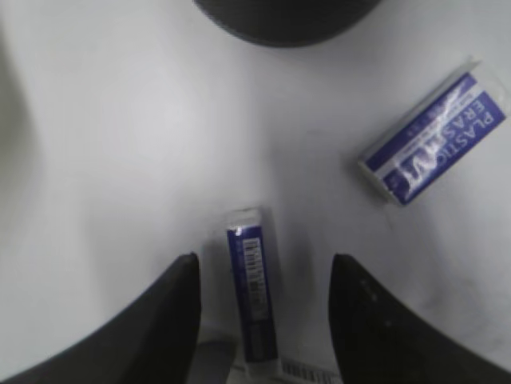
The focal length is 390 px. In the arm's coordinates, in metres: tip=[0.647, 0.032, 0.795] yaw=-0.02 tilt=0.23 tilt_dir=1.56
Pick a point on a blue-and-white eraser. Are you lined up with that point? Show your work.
Blue-and-white eraser: pixel (251, 296)
Where the gripper would land: (264, 286)
Offset right in the picture: about -0.004 m
Offset up in the picture: about -0.003 m
Picture right, in the arm's axes = (cos(yaw), sin(yaw)) = (cos(-0.02), sin(-0.02)) = (1.000, -0.020)
Picture up, in the arm's axes = (-sin(yaw), cos(yaw)) = (0.020, 1.000)
Move = offset right * picture right + offset up * picture up = -0.004 * (1.000, -0.020) + (-0.003) * (0.020, 1.000) = (-0.004, -0.003) m
Goal = tip + move = (0.647, 0.032) + (-0.004, -0.003) = (0.643, 0.029) m
Length of the move = sqrt((-0.004)^2 + (-0.003)^2) = 0.005 m
Lined up (within 0.02 m)? 0.005 < 0.02, so yes
